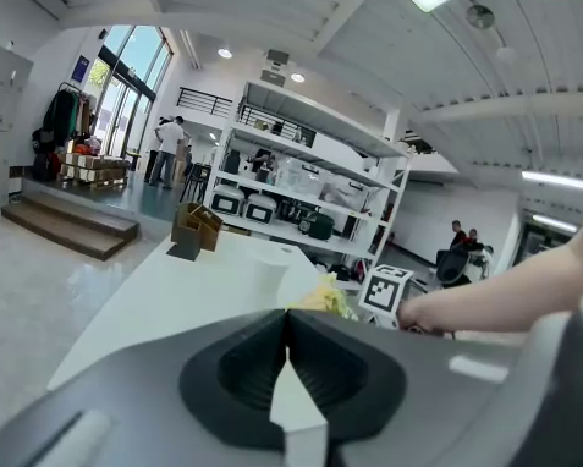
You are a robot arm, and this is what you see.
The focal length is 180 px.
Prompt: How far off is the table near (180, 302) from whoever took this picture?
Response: about 0.34 m

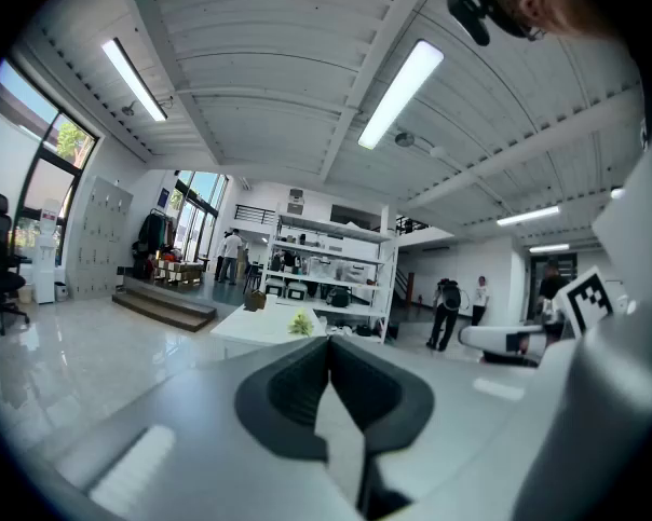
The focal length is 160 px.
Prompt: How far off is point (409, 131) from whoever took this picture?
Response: about 1.44 m

